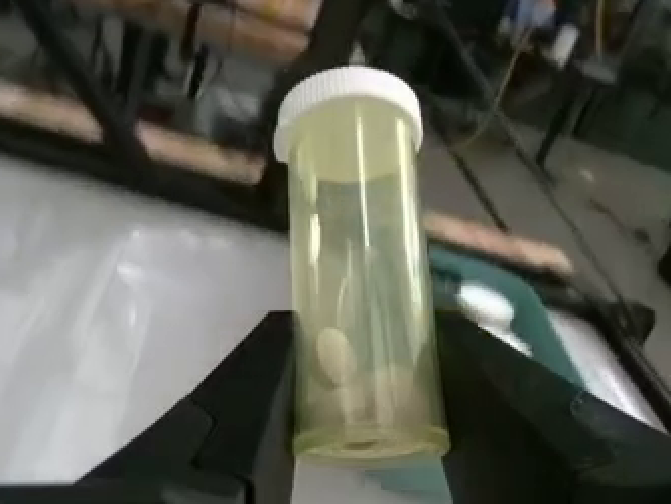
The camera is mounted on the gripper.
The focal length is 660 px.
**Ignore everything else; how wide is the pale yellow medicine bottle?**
about 2.1 cm

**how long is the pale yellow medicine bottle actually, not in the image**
about 6.2 cm

